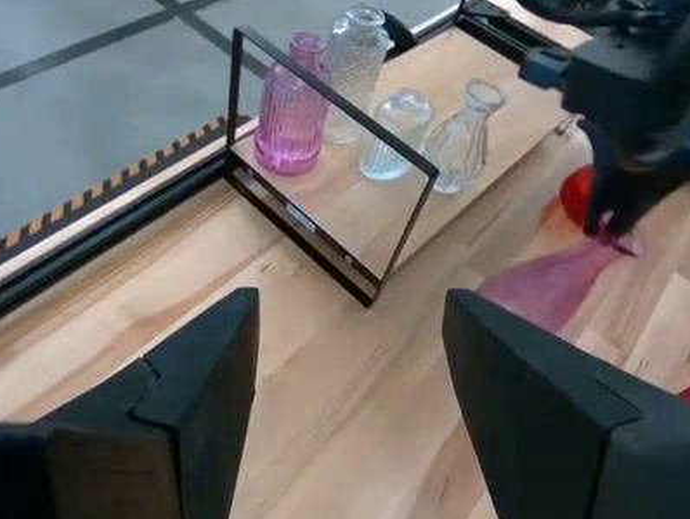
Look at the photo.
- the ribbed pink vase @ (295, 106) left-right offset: Left: 0.023 meters
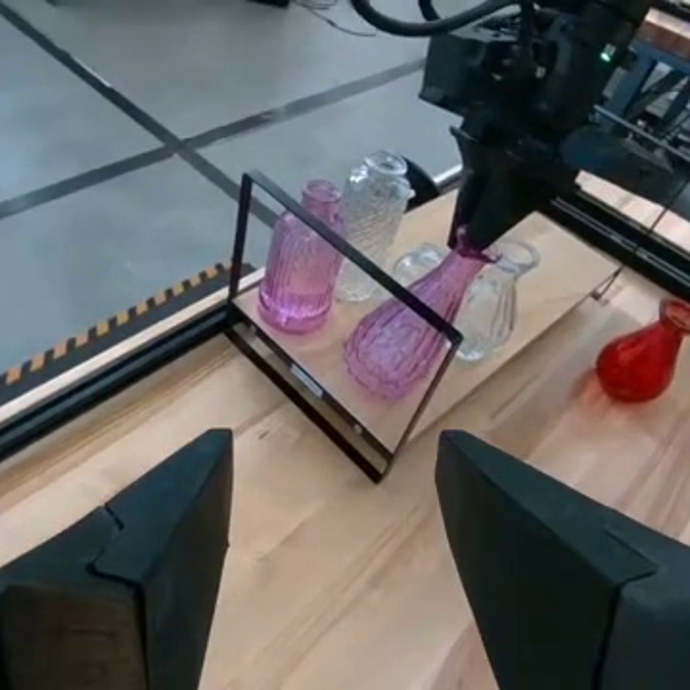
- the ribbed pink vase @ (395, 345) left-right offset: Right: 0.071 meters
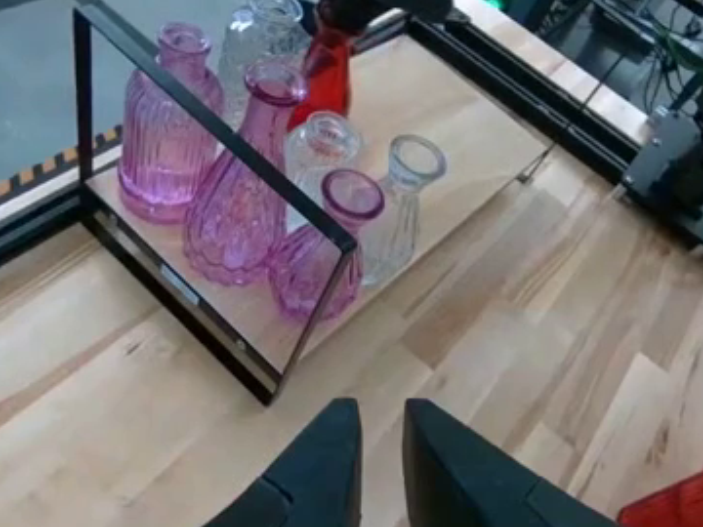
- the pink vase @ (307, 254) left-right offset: Left: 0.024 meters
